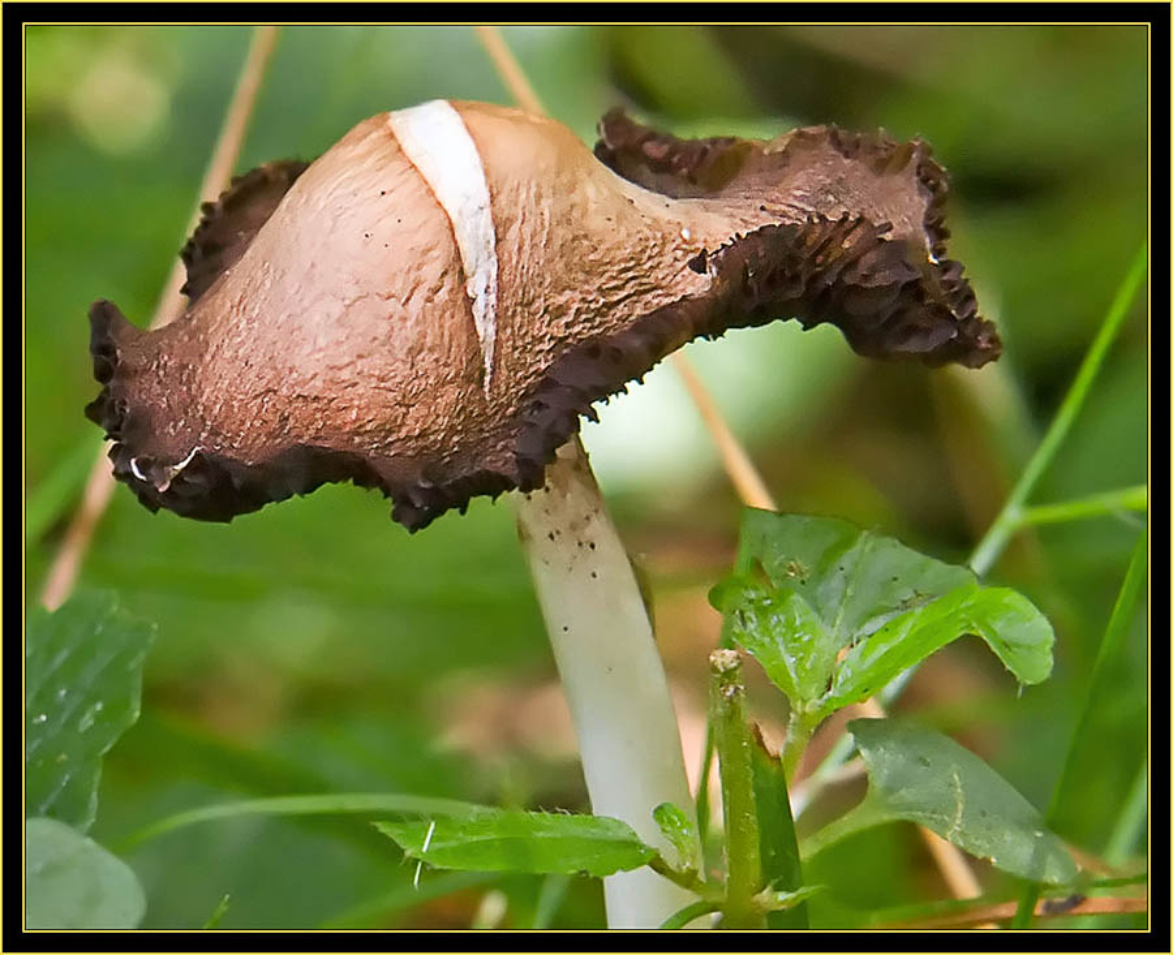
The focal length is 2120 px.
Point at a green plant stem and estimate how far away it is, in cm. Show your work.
Pixel: (1088, 702)
Endpoints: (1018, 925), (1147, 534)
Size in pixels = √((1147 − 1018)² + (925 − 534)²) = 412 px
Actual size ≈ 2.2 cm
Depth = focal length × actual size / size in pixels = 2120 × 2.2 / 412 = 11.3 cm
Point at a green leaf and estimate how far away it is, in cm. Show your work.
Pixel: (309, 808)
Endpoints: (124, 844), (478, 805)
Size in pixels = √((478 − 124)² + (844 − 805)²) = 356 px
Actual size ≈ 2.1 cm
Depth = focal length × actual size / size in pixels = 2120 × 2.1 / 356 = 12.5 cm
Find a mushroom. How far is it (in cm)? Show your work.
Pixel: (510, 348)
Endpoints: (93, 413), (959, 270)
Size in pixels = √((959 − 93)² + (413 − 270)²) = 878 px
Actual size ≈ 4.4 cm
Depth = focal length × actual size / size in pixels = 2120 × 4.4 / 878 = 10.6 cm
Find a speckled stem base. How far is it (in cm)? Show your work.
Pixel: (606, 674)
Endpoints: (559, 451), (661, 920)
Size in pixels = √((661 − 559)² + (920 − 451)²) = 480 px
Actual size ≈ 2.5 cm
Depth = focal length × actual size / size in pixels = 2120 × 2.5 / 480 = 11.0 cm
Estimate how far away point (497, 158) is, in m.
0.10
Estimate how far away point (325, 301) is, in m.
0.10
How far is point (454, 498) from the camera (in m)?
0.10
